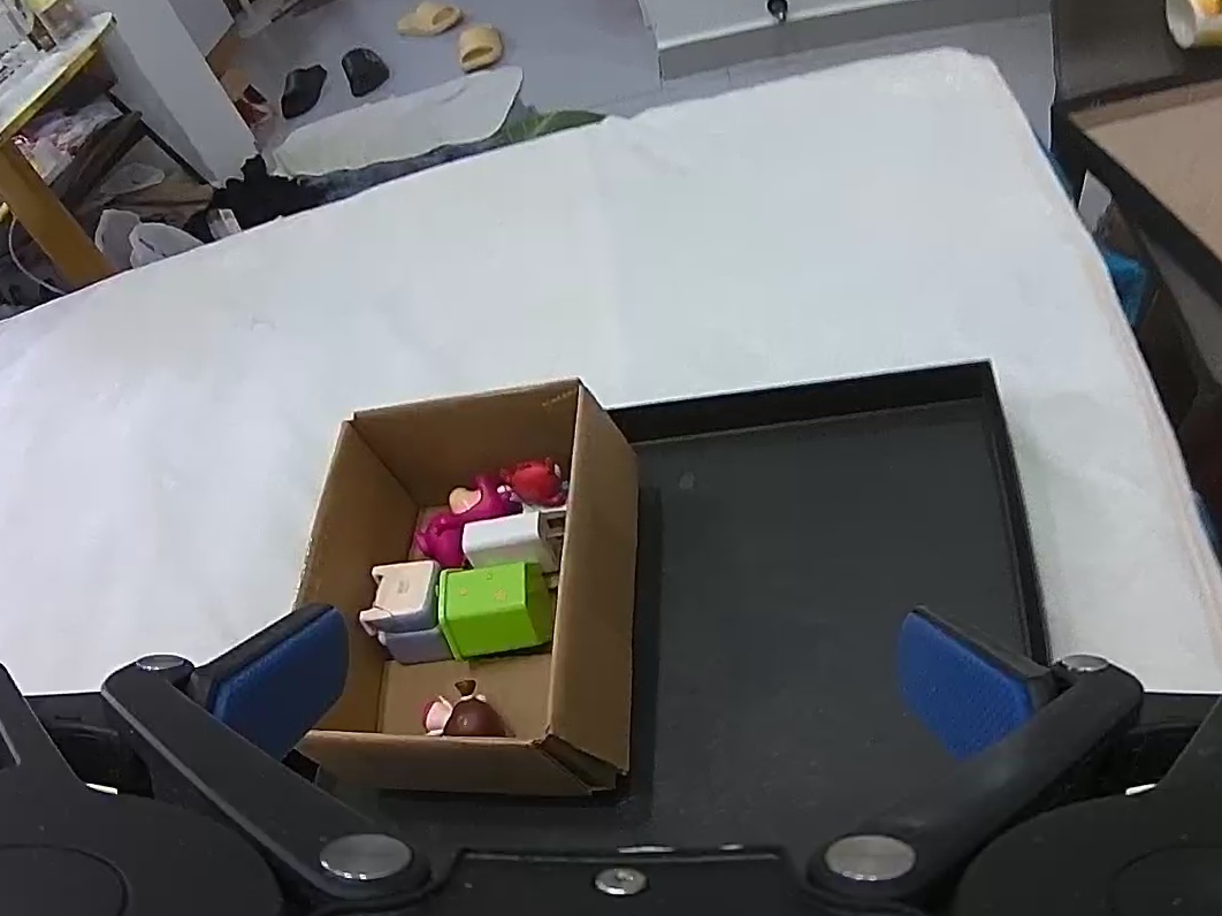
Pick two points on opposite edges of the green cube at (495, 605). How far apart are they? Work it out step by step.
Physical size: about 4.6 cm
Endpoints: (491, 566), (501, 652)
Apparent size = sqrt((501 - 491)^2 + (652 - 566)^2) = 87 px
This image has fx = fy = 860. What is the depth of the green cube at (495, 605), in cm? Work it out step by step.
Depth = focal length * physical size / apparent size = 860 * 4.6 / 87 = 45.5 cm
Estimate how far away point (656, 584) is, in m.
0.472
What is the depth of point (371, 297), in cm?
73.6
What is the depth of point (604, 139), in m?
0.773
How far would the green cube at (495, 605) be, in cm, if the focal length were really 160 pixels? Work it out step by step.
Depth = focal length * physical size / apparent size = 160 * 4.6 / 87 = 8.5 cm
